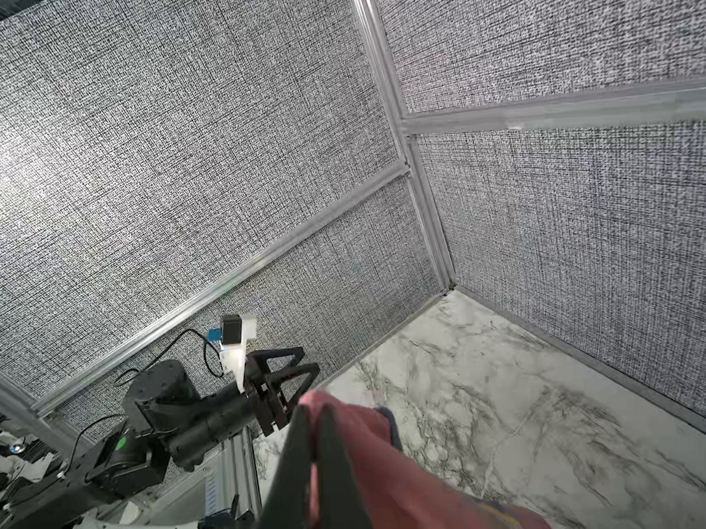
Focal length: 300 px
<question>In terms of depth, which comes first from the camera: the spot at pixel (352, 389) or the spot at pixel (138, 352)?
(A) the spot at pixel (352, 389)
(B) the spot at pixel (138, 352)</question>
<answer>(B)</answer>
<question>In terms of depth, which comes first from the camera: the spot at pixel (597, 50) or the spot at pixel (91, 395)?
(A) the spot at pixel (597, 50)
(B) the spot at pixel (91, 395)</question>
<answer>(A)</answer>
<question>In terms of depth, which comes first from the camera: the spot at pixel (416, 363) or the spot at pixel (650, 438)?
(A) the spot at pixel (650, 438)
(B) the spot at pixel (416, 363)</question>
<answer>(A)</answer>
